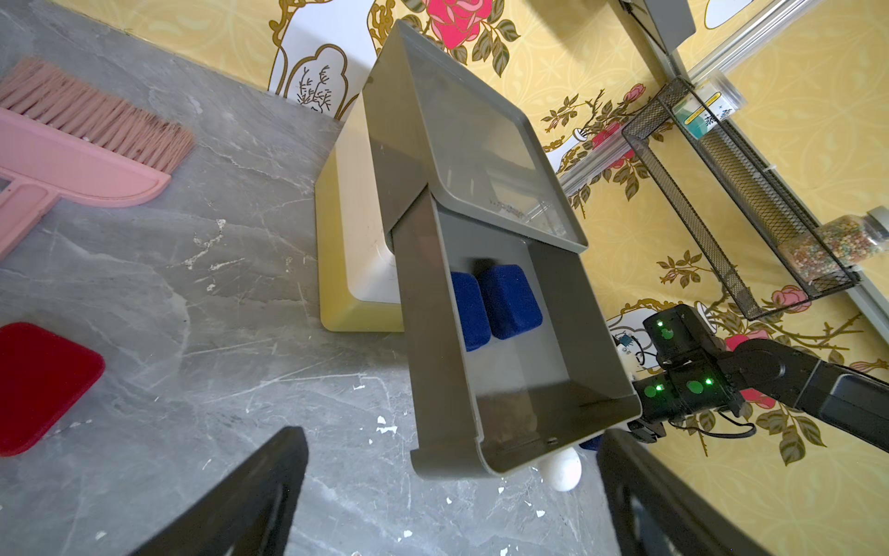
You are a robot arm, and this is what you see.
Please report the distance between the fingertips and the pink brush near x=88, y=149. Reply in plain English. Straight-line range from the fingertips to the pink brush near x=88, y=149: 382 mm.
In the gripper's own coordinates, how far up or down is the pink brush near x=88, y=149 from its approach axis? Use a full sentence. For the arm to point straight at the pink brush near x=88, y=149, its up/down shift in the gripper frame is 54 mm up.
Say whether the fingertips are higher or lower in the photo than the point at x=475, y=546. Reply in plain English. In the photo, the fingertips appear higher than the point at x=475, y=546.
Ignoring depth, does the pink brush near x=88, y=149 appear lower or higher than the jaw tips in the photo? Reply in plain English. The pink brush near x=88, y=149 is higher in the photo.
